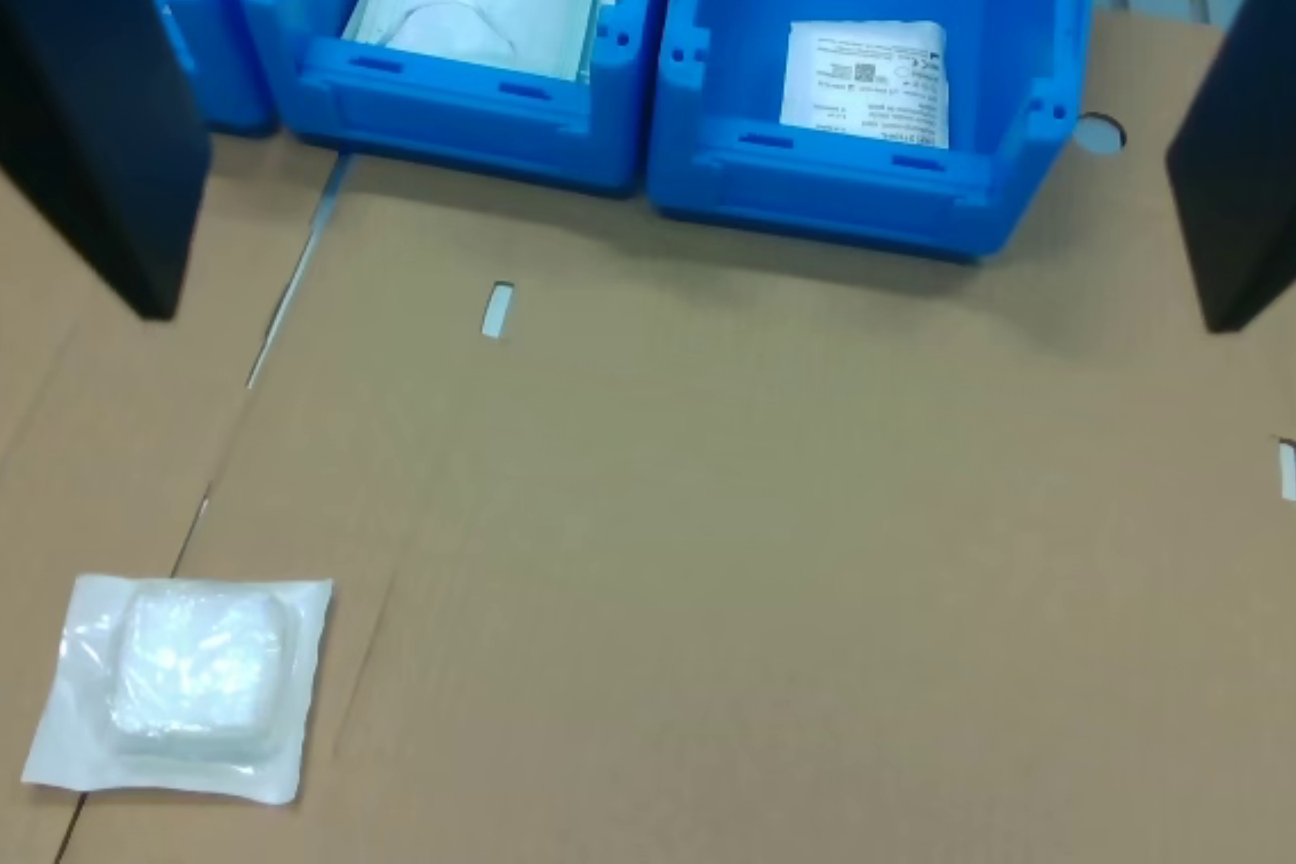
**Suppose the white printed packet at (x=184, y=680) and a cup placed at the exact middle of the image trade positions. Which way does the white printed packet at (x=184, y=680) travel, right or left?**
Right

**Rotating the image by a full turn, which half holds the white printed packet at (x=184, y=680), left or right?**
Left

